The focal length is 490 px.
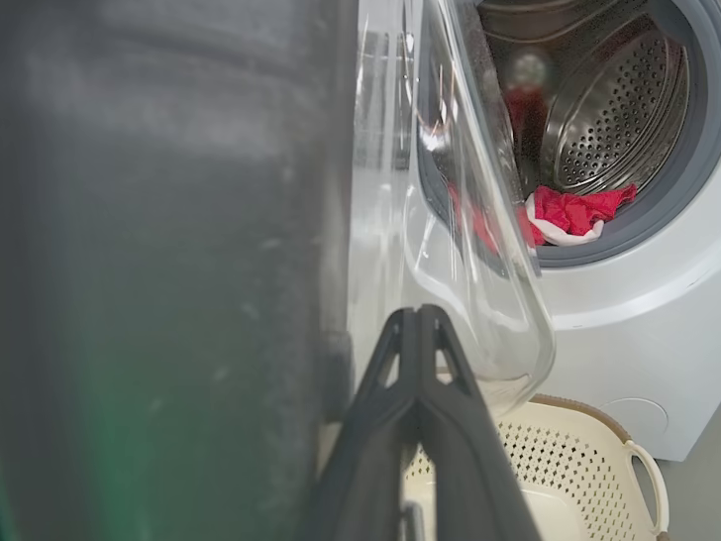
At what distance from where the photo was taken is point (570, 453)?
57.1cm

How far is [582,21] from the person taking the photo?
1.894ft

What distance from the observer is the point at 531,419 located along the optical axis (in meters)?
0.564

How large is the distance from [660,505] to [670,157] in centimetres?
33.7

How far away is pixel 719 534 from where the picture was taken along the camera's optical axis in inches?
21.47

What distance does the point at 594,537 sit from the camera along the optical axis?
0.533 m

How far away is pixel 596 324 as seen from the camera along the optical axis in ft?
1.720

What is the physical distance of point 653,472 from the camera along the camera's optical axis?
454mm

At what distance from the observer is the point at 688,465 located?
2.034 feet

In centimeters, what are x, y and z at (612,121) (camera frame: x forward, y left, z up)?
(67.0, -37.3, 22.2)

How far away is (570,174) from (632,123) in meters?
0.117

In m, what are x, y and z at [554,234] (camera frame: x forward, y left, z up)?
(0.502, -0.207, 0.038)

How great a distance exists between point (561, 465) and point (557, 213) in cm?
30.7

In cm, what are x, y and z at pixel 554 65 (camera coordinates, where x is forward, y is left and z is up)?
(64.0, -27.1, 28.9)

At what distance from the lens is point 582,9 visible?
0.565 m
